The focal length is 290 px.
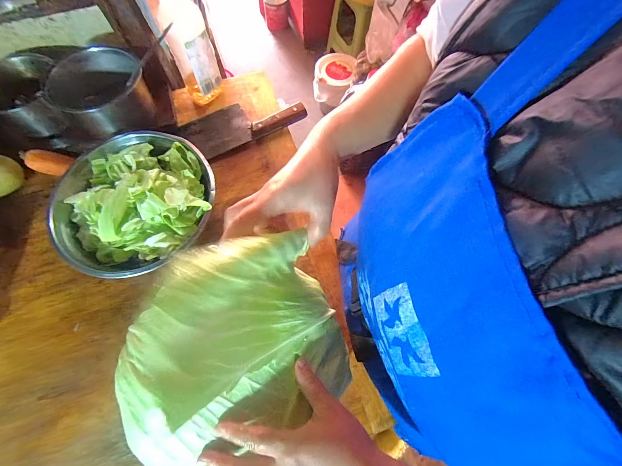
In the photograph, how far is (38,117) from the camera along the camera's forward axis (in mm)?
488

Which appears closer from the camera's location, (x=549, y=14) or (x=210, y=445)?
(x=549, y=14)

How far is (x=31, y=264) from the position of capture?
1.492 ft

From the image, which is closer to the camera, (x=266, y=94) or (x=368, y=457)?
(x=368, y=457)

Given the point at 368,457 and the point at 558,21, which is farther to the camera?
the point at 368,457

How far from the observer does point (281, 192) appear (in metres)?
0.291

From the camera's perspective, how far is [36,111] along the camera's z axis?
47.9 centimetres

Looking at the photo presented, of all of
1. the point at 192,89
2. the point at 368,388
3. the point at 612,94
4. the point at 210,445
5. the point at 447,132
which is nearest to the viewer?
the point at 612,94

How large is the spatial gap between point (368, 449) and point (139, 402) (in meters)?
0.240

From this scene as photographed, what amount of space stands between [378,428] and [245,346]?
0.229 m

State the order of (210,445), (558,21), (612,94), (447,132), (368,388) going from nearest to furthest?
(612,94), (558,21), (447,132), (210,445), (368,388)

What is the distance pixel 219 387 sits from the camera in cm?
26.6

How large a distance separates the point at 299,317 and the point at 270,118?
1.268ft

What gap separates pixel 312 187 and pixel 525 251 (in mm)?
195

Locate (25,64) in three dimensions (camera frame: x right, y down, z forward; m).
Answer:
(-0.499, -0.295, 0.502)

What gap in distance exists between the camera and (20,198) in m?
0.493

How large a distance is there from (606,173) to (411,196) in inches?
3.92

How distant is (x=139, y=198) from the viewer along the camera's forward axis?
410mm

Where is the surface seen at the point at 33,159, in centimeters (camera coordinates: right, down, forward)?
(-46.6, -12.3, 48.3)

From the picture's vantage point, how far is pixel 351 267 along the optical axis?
377mm

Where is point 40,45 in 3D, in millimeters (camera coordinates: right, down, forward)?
(-492, -341, 521)

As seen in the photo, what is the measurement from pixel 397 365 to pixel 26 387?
500 millimetres

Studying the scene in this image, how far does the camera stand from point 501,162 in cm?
15.4
